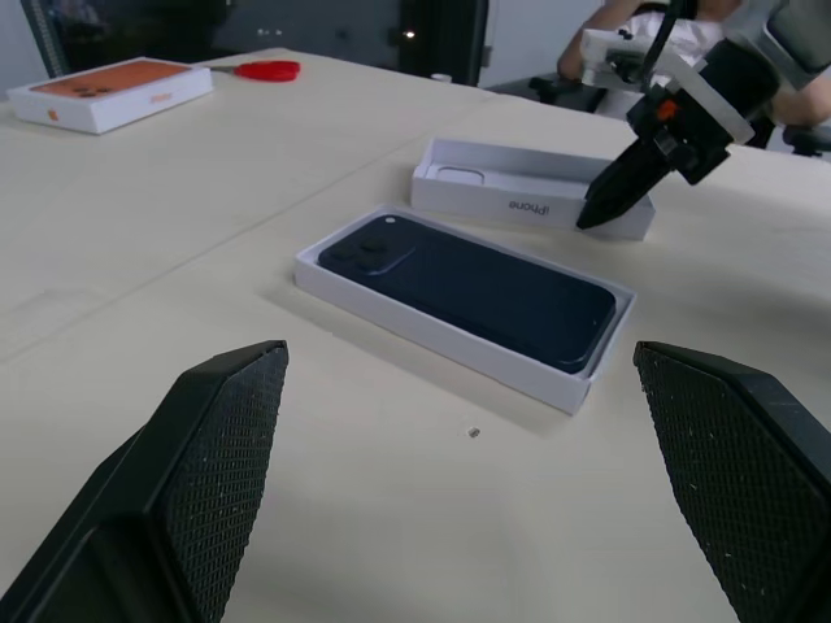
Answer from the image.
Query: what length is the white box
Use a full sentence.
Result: The estimate for the length of the white box is 17.0cm.
